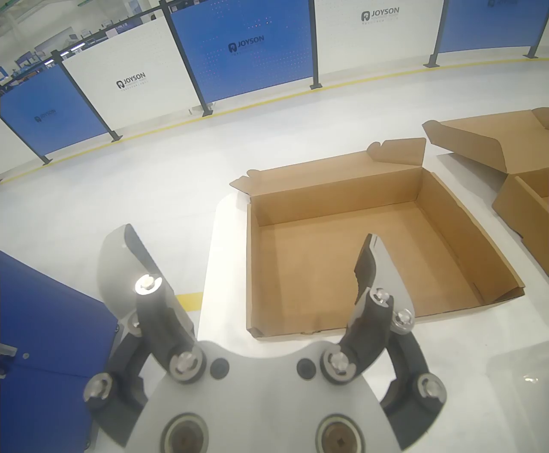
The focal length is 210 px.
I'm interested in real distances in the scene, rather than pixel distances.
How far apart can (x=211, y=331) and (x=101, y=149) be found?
3670 mm

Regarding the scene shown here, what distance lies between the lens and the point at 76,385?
0.76 meters

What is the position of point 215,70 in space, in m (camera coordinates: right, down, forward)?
(-0.612, -1.905, 2.432)

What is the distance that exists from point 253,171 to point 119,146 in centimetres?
309.7

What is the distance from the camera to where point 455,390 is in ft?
0.68

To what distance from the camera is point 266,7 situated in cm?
197.4

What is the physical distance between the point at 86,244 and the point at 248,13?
2726 mm

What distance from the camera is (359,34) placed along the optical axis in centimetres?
219.1

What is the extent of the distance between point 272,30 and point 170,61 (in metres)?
1.23

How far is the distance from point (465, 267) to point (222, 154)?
2060 millimetres

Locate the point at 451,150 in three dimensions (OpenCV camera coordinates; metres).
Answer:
(0.394, -0.161, 0.412)

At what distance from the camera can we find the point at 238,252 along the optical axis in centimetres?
38.7

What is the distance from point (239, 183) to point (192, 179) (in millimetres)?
1623

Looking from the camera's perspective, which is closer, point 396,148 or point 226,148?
point 396,148

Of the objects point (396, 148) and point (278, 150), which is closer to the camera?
point (396, 148)

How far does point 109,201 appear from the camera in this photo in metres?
1.95

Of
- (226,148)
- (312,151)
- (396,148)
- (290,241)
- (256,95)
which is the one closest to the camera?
(290,241)

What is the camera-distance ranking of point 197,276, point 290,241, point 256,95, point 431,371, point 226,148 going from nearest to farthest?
point 431,371, point 290,241, point 197,276, point 226,148, point 256,95

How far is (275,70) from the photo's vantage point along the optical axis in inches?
97.67

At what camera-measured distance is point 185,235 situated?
1.47 m

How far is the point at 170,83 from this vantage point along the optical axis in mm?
2517

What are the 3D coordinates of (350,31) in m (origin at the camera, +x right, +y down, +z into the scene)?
(0.958, -2.203, 2.176)

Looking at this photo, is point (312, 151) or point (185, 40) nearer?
point (312, 151)
